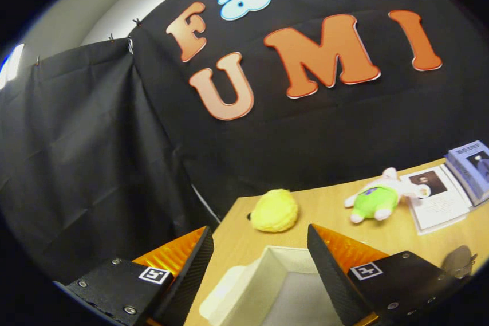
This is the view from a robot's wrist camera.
**Question:** For this image, determine the depth of the yellow plush at 275,211. In cm, please. Just the number.
**Answer:** 51.5

**Question:** Is the width of the yellow plush at 275,211 above 27 cm? True or false?
**Answer:** False.

